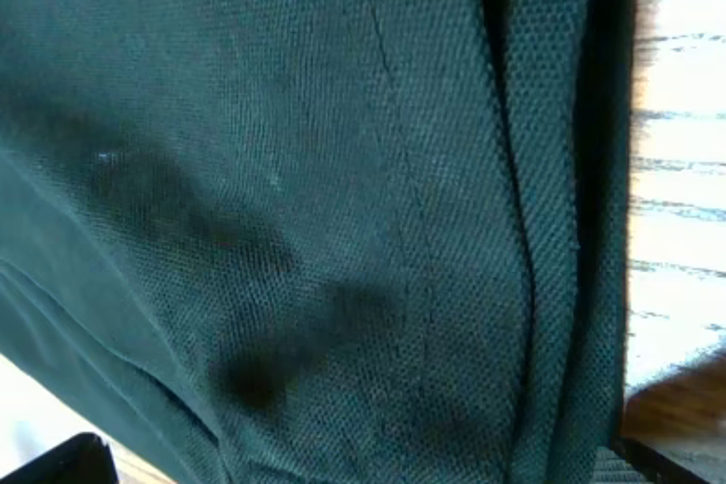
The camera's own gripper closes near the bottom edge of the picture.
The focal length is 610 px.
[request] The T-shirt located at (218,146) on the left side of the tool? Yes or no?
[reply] Yes.
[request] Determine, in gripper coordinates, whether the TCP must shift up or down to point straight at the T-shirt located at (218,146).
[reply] Up.
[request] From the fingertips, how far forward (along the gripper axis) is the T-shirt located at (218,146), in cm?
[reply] 4.1 centimetres.
